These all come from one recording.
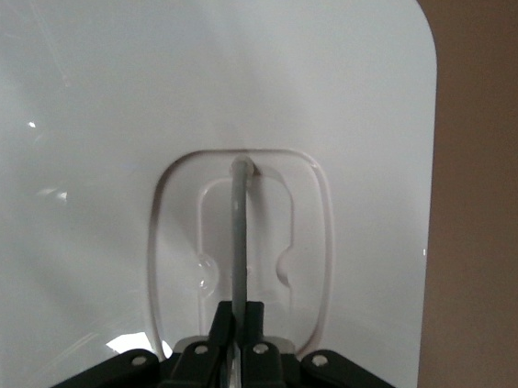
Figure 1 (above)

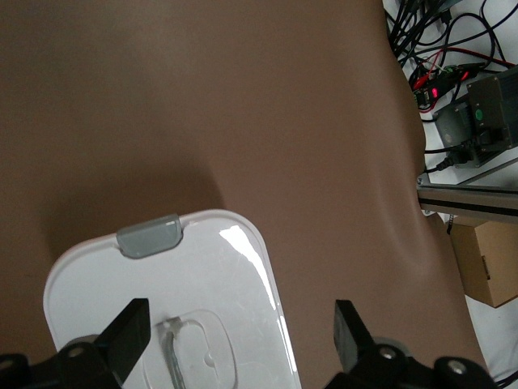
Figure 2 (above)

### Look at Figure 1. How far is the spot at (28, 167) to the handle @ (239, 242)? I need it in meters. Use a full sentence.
distance from the spot at (28, 167) to the handle @ (239, 242) is roughly 0.10 m

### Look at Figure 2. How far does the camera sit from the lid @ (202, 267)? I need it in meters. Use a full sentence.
The camera is separated from the lid @ (202, 267) by 0.35 m.

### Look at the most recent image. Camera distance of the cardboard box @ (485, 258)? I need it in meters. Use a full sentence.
Looking through the camera, the cardboard box @ (485, 258) is about 0.57 m away.

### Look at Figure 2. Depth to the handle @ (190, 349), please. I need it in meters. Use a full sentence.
The handle @ (190, 349) lies at roughly 0.36 m from the camera.

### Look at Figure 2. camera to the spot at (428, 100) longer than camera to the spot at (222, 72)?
yep

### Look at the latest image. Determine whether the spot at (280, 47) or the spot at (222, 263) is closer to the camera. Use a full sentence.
Out of the spot at (280, 47) and the spot at (222, 263), closest to the camera is the spot at (222, 263).

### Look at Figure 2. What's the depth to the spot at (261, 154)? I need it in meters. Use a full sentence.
From where the picture was taken, the spot at (261, 154) is about 0.51 m away.

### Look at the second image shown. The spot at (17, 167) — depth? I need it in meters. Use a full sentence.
The range from the camera to the spot at (17, 167) is 0.43 m.

